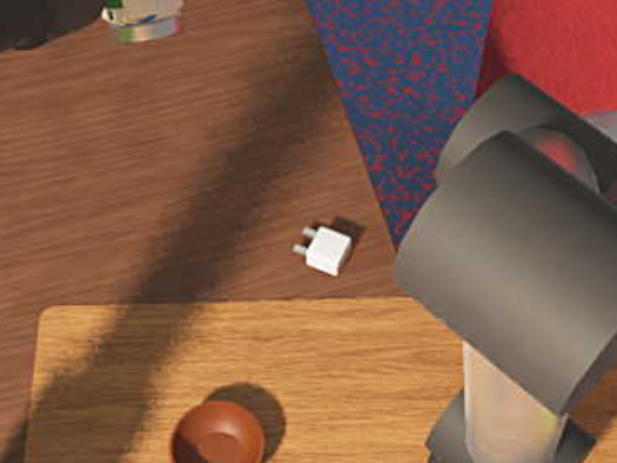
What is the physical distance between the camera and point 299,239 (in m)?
1.143

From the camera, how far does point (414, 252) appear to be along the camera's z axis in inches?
19.88

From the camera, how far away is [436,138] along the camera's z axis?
196.5cm

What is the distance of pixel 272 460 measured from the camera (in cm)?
102.2

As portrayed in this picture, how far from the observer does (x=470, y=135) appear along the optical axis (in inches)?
27.83

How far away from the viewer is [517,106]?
0.706m

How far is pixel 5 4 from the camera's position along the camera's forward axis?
680 mm

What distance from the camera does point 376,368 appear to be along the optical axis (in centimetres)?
106.6
